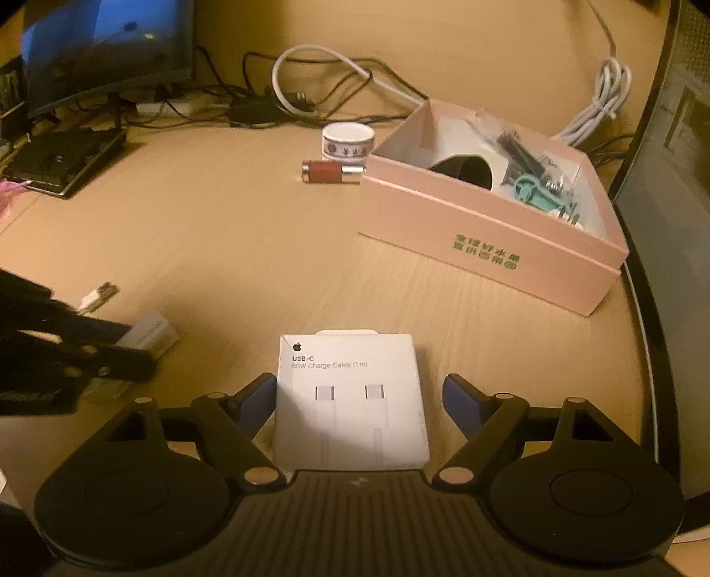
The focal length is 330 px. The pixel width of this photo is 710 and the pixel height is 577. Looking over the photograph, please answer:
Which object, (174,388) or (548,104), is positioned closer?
(174,388)

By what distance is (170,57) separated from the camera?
0.289m

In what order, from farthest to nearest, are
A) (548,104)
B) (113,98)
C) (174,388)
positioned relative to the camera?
(113,98), (548,104), (174,388)

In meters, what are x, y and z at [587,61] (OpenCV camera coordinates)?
(0.277, -0.289, 0.247)

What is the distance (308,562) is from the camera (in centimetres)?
3.7

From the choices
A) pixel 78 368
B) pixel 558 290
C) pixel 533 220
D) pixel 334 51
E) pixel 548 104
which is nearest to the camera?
pixel 78 368

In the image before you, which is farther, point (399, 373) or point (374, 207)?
point (374, 207)

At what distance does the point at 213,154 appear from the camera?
34.4 cm

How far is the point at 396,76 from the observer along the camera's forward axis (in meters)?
0.360

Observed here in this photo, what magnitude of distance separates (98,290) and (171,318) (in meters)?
0.082

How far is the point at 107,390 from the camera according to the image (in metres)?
0.148

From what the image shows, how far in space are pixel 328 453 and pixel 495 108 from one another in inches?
16.82

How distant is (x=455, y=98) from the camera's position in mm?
361

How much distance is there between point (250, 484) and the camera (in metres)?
0.054

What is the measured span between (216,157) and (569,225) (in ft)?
1.186

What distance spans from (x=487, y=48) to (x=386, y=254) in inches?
12.24

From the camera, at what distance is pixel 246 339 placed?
0.190m

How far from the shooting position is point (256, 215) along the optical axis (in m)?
0.268

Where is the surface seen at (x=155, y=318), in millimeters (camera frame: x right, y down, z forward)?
(-122, 10, 172)

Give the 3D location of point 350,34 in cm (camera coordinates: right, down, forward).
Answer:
(-1.1, -35.8, 34.0)

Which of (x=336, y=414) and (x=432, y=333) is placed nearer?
(x=336, y=414)

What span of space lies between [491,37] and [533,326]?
346 mm

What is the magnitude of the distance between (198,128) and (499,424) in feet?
1.692
